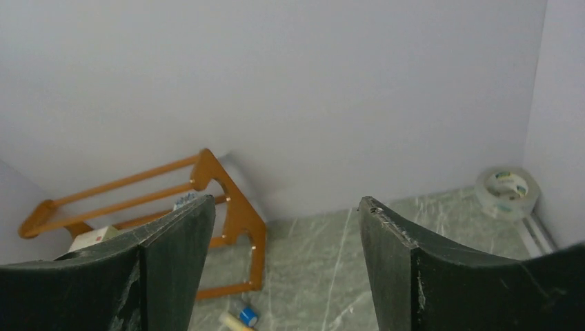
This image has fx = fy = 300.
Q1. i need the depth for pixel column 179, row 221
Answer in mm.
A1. 106 mm

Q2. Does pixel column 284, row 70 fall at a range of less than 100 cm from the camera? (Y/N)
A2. Y

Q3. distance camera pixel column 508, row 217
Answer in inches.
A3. 23.8 in

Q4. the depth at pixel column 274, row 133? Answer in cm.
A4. 64.7 cm

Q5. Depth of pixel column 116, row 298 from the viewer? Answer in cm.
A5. 6.9 cm

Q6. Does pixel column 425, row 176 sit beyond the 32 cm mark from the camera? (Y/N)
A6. Y

